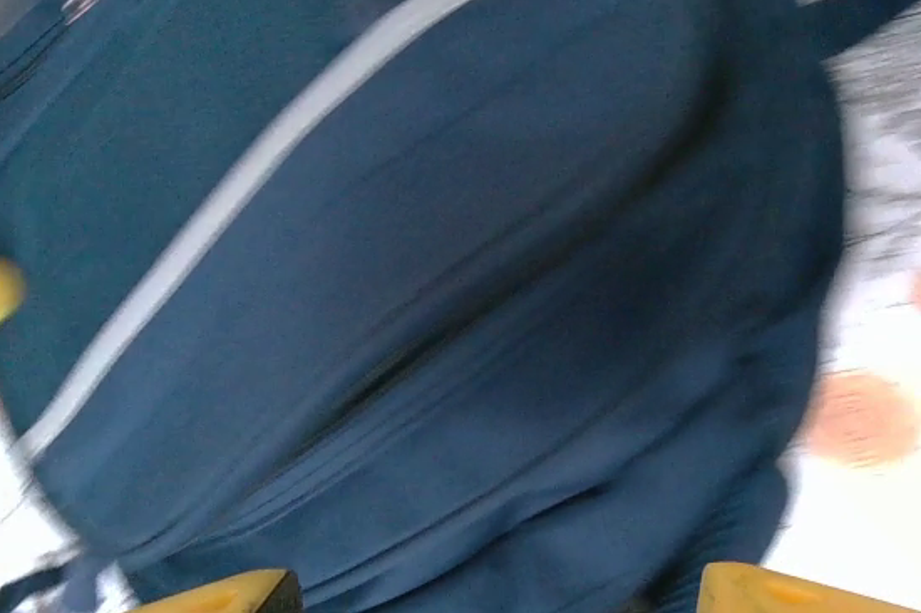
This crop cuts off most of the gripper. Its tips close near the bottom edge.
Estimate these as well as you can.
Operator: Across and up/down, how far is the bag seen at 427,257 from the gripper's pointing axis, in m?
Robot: 0.016 m left; 0.023 m up
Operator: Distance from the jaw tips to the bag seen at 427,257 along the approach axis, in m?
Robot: 0.088 m
